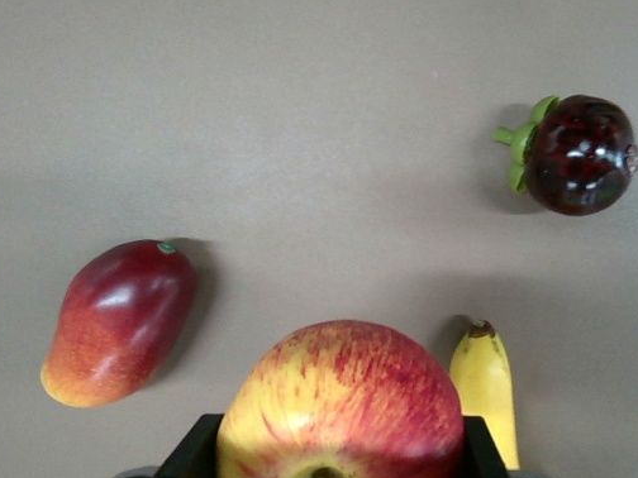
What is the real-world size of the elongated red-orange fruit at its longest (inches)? 4.4 in
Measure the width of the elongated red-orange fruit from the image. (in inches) 2.5 in
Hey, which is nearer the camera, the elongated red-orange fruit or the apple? The apple
